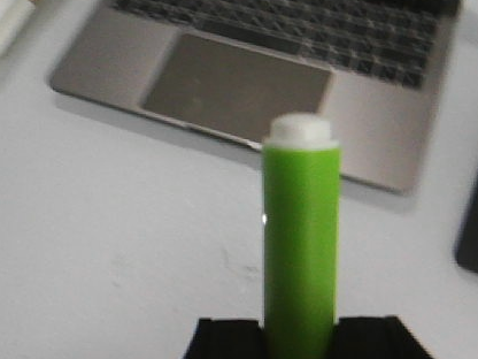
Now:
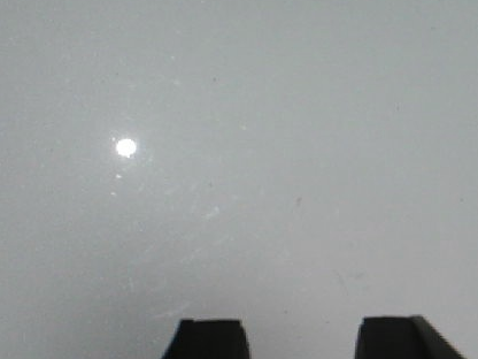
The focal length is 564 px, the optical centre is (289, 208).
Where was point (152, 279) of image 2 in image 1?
out of view
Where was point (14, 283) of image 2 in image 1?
out of view
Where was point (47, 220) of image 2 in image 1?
out of view
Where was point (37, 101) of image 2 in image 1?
out of view
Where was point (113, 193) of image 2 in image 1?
out of view
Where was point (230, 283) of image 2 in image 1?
out of view
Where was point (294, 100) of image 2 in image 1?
out of view
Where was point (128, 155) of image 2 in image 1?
out of view
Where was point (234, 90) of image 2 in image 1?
out of view
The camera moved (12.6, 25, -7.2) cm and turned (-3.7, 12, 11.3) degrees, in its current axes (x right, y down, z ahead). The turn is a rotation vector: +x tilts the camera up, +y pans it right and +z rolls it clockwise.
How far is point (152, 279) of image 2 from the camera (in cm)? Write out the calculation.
In image 1: out of view, so can't triangulate
Depth ~ 33.8 cm
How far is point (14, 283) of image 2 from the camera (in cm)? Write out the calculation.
In image 1: out of view, so can't triangulate
Depth ~ 33.0 cm
